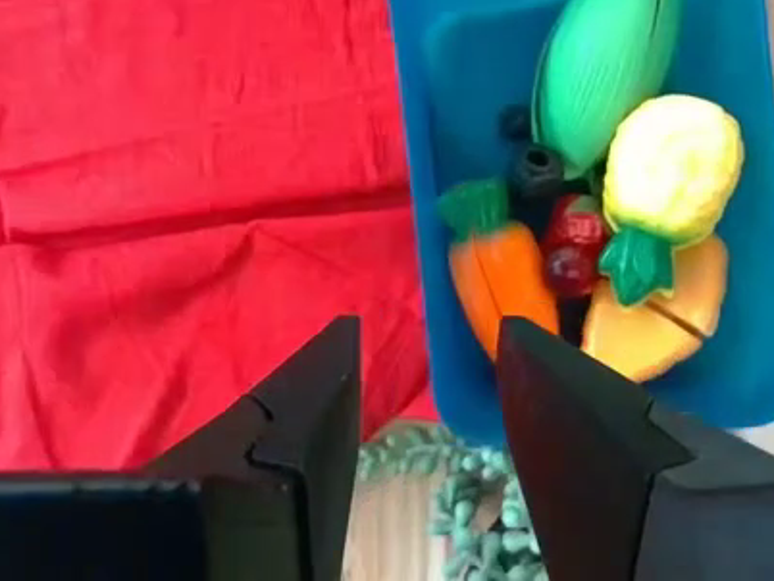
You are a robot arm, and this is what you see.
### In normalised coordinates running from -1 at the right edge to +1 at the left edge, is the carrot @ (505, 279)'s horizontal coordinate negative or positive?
Negative.

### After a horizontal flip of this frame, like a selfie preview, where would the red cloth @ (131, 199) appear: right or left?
Right.

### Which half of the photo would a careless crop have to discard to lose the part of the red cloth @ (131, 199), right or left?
Left.

